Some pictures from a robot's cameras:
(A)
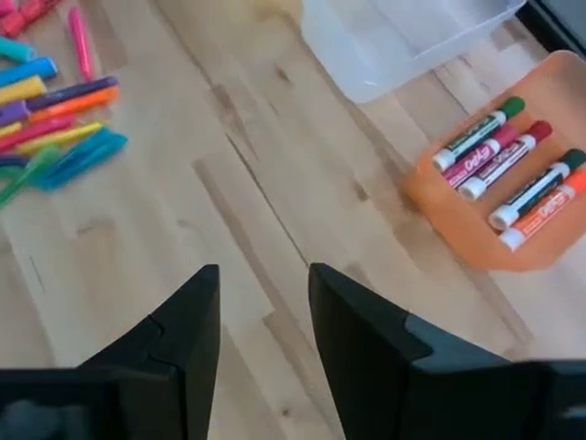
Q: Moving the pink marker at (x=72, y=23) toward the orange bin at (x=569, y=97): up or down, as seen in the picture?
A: down
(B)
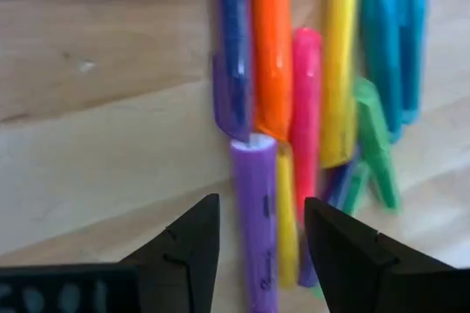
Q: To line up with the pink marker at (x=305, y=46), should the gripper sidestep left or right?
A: right
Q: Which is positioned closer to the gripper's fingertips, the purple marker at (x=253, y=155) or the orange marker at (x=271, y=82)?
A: purple marker
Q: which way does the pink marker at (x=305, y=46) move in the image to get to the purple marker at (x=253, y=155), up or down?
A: down
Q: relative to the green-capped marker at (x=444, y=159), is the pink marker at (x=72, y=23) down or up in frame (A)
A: up
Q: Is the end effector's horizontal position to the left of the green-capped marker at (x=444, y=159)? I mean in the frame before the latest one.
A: Yes
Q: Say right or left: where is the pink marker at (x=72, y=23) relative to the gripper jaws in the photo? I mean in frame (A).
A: left
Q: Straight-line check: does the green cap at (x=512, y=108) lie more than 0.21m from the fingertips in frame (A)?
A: Yes
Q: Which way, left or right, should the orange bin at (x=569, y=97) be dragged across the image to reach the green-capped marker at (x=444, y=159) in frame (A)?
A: left
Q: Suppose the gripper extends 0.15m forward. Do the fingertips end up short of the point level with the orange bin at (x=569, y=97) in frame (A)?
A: Yes
